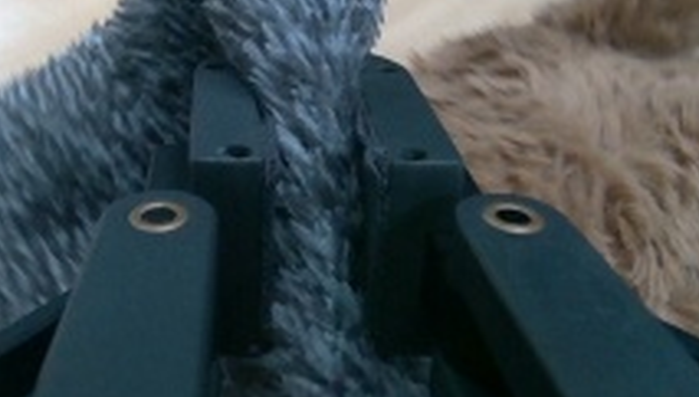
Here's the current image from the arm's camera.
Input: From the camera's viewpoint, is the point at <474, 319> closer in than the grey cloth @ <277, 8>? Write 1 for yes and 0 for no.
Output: 1
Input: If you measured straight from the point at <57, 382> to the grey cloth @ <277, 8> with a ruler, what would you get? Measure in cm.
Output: 6 cm
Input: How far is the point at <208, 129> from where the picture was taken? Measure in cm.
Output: 9 cm
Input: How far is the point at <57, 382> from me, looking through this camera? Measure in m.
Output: 0.05 m
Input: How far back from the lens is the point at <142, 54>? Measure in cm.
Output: 12 cm
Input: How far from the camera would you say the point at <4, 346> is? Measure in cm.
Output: 7 cm
